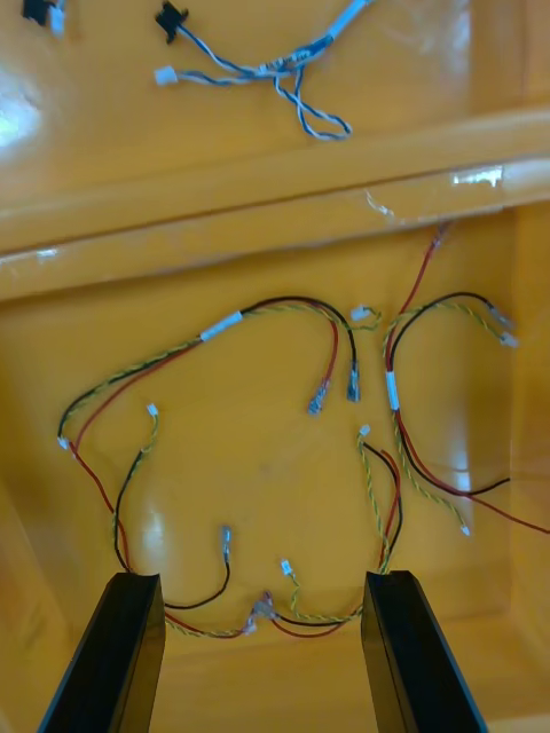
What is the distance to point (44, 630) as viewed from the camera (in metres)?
0.281

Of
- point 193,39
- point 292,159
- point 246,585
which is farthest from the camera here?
point 246,585

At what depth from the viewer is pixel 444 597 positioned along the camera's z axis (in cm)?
30.2

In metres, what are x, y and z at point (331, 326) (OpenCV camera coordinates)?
(0.035, -0.020, 0.237)

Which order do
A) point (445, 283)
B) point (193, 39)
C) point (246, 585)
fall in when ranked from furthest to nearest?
point (246, 585) > point (445, 283) > point (193, 39)

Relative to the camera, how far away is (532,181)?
156 mm

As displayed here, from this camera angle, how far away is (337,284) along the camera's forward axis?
9.04 inches

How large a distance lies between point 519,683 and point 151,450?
0.264 m

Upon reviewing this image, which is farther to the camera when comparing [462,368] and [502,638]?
[502,638]

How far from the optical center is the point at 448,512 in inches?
10.97

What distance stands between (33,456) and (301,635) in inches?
8.37

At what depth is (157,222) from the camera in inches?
6.18

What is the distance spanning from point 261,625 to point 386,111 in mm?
314

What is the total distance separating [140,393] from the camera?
0.246 m

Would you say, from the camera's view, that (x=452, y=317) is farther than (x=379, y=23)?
Yes

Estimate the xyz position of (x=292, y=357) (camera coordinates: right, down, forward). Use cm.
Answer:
(1.5, -0.4, 24.2)

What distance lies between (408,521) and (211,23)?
0.925 feet

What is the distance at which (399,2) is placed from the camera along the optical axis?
0.624 feet

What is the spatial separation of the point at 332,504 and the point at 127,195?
0.206 meters

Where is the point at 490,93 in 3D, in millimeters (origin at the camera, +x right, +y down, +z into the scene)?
(103, -124, 203)

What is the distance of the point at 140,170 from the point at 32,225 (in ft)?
0.235

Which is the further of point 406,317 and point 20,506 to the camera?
point 20,506

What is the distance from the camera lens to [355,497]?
27.3 cm
